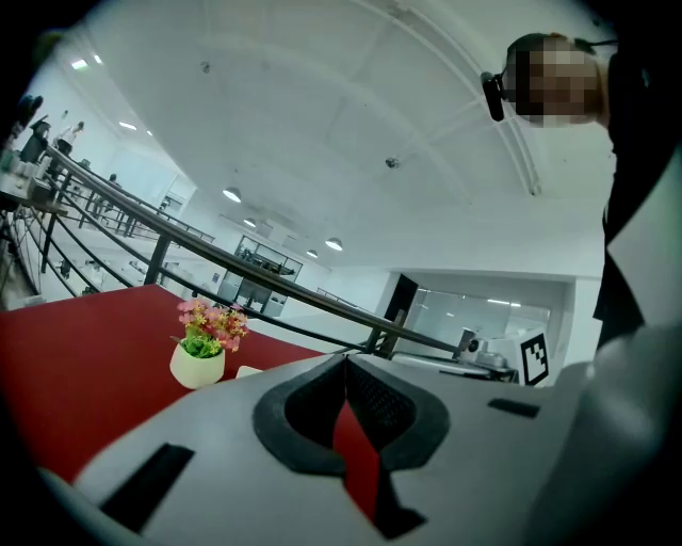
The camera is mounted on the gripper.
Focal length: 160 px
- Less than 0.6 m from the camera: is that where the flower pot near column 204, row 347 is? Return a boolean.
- true
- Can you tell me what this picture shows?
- A wide-angle gripper view shows a red tabletop with a small potted plant by a railing, in a bright white indoor space with a person standing at the right.
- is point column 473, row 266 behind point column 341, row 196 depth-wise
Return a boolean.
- false
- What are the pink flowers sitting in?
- The pink flowers are in a white pot.
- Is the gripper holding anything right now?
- No, nothing
